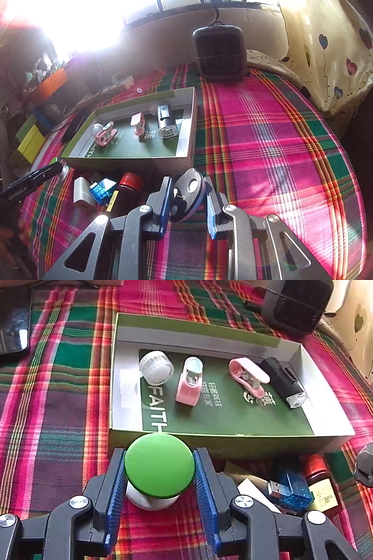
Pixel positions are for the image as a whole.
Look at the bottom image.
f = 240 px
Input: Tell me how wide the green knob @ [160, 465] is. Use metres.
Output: It's about 0.032 metres across.
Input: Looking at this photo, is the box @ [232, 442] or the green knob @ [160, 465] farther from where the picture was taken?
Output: I'd go with the box.
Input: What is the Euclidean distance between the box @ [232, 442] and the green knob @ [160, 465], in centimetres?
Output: That's roughly 7.4 centimetres.
